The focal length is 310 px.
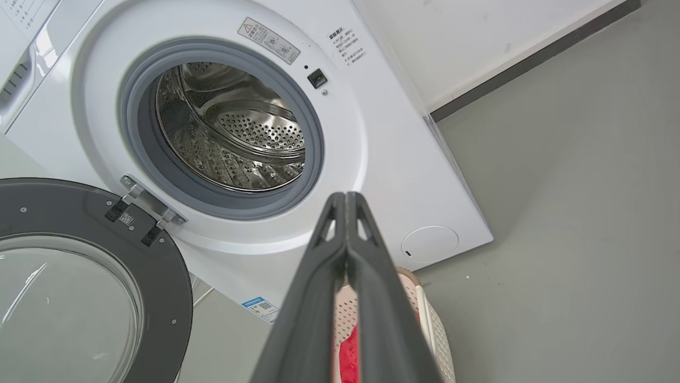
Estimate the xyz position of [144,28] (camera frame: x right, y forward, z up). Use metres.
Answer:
(-0.266, 0.406, 0.221)

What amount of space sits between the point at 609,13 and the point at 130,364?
1.435 meters

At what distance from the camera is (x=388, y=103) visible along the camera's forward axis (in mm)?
444

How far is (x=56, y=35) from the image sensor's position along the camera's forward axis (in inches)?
15.94

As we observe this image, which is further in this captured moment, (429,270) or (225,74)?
(225,74)

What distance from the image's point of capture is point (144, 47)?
1.386 ft

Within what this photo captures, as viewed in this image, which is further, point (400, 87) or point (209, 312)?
point (209, 312)

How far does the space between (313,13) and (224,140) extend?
622 millimetres

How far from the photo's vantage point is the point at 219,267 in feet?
2.283

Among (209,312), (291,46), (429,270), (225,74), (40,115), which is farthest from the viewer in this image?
(209,312)

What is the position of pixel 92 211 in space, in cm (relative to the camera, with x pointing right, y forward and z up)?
(-41.6, 51.0, -3.3)

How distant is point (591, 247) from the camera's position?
0.524 metres

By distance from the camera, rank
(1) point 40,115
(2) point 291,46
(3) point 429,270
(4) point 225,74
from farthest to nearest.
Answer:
(4) point 225,74 > (3) point 429,270 > (1) point 40,115 > (2) point 291,46

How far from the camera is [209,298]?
1.232 m

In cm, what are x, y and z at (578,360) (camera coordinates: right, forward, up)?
(34.6, 43.7, -24.6)

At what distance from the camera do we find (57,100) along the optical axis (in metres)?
0.463

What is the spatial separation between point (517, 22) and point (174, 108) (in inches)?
39.19

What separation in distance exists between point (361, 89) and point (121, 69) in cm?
35.8

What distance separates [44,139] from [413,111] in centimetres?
61.4

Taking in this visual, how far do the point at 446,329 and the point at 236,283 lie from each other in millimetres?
472

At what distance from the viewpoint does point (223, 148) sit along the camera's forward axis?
91.6 centimetres

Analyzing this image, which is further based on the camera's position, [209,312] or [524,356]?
[209,312]

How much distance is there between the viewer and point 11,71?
436 mm
